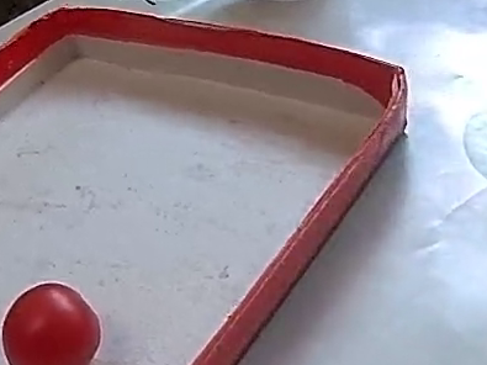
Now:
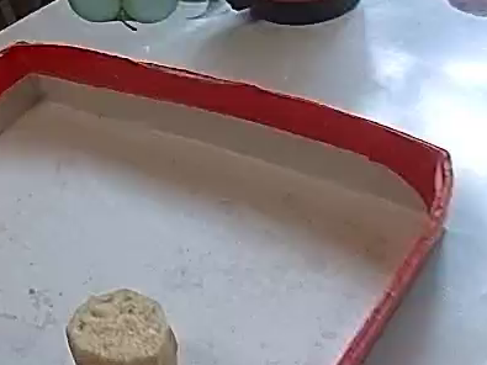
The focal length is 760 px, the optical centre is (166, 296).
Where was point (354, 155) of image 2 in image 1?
[330, 79]
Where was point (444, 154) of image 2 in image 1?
[399, 70]
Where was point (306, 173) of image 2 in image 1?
[295, 97]
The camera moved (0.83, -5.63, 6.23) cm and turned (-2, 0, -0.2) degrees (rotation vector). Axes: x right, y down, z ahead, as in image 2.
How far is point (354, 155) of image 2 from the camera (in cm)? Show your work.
Match in image 1: (330, 79)
Lens distortion: too large to triangulate
Depth by eye ≈ 24.6 cm
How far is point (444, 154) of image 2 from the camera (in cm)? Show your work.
Match in image 1: (399, 70)
Lens distortion: too large to triangulate
Depth by eye ≈ 21.7 cm
